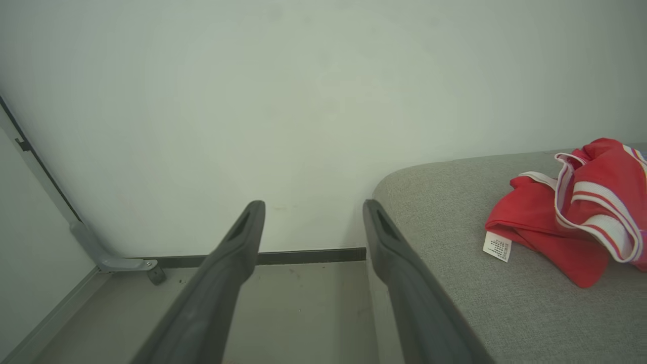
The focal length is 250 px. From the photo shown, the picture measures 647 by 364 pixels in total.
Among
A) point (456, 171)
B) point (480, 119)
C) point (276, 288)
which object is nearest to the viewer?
point (456, 171)

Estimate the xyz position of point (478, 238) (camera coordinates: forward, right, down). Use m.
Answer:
(0.291, 0.185, 0.046)

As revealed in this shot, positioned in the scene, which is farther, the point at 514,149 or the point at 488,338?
the point at 514,149

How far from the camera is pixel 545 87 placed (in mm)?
466

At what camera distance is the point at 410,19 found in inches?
17.05

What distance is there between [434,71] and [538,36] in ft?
0.61

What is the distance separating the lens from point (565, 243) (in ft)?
0.74

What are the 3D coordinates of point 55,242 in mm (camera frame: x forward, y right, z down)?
(687, -795, 125)

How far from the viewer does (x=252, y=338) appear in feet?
1.99

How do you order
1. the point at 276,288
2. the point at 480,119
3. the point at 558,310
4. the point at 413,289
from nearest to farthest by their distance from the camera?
1. the point at 413,289
2. the point at 558,310
3. the point at 480,119
4. the point at 276,288

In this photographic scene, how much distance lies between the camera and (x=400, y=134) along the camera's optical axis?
1.791 feet

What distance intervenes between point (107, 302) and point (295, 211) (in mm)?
688

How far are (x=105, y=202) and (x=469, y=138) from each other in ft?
3.32

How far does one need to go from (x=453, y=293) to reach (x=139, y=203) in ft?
2.73

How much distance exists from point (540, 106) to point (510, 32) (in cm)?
16.5

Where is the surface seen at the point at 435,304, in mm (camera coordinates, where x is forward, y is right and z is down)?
(63, 29, 27)

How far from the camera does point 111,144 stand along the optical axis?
2.044 feet

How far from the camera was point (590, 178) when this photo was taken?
0.20 metres

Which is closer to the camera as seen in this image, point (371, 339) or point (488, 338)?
point (488, 338)

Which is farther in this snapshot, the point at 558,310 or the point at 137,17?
the point at 137,17

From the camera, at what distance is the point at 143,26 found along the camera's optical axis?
1.558ft

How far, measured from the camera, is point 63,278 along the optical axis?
0.70m

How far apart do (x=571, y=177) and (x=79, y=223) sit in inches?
45.14
